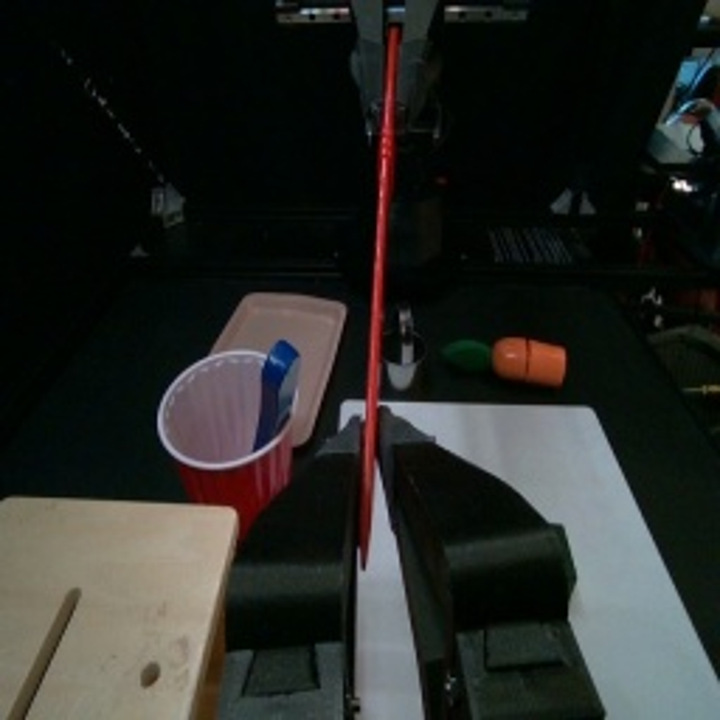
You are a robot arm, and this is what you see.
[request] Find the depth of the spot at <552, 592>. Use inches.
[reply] Around 3 inches.
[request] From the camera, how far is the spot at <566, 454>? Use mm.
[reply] Around 407 millimeters.
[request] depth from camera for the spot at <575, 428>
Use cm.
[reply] The camera is 43 centimeters from the spot at <575, 428>.
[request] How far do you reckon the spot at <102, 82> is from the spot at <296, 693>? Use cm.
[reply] I'd say 80 centimeters.
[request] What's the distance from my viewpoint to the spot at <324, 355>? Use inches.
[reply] 21 inches from the camera.
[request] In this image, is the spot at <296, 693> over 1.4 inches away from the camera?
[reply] Yes
